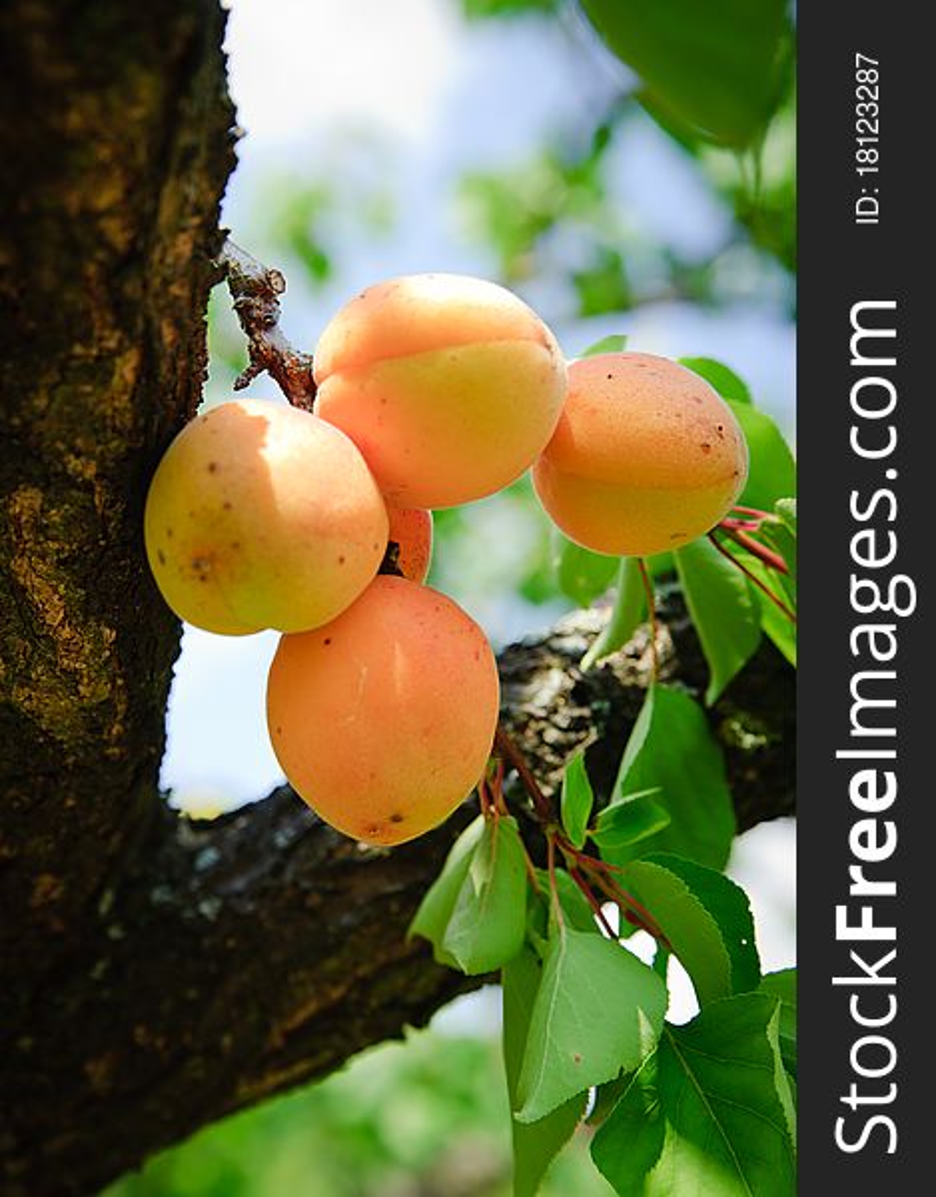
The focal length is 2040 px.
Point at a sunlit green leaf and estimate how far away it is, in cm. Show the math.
Position in the image: (587, 1020)
Endpoints: (533, 1120), (625, 948)
Span in pixels = sqrt((625 - 533)^2 + (1120 - 948)^2) = 195 px
True span ≈ 3.9 cm
Distance from the camera = focal length * true span / span in pixels = 2040 * 3.9 / 195 = 40.8 cm
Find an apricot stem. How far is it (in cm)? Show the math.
Position in the image: (266, 326)
Endpoints: (230, 240), (304, 409)
Span in pixels = sqrt((304 - 230)^2 + (409 - 240)^2) = 184 px
True span ≈ 3.7 cm
Distance from the camera = focal length * true span / span in pixels = 2040 * 3.7 / 184 = 41.0 cm
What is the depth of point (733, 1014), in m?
0.416
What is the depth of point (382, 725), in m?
0.373
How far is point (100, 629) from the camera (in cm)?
40.8
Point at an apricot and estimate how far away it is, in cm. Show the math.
Position in the image: (386, 711)
Endpoints: (352, 836), (420, 587)
Span in pixels = sqrt((420 - 352)^2 + (836 - 587)^2) = 258 px
True span ≈ 4.8 cm
Distance from the camera = focal length * true span / span in pixels = 2040 * 4.8 / 258 = 38.0 cm
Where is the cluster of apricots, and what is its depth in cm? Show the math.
Position in the image: (380, 491)
Endpoints: (272, 665), (643, 354)
Span in pixels = sqrt((643 - 272)^2 + (665 - 354)^2) = 484 px
True span ≈ 8.9 cm
Distance from the camera = focal length * true span / span in pixels = 2040 * 8.9 / 484 = 37.5 cm
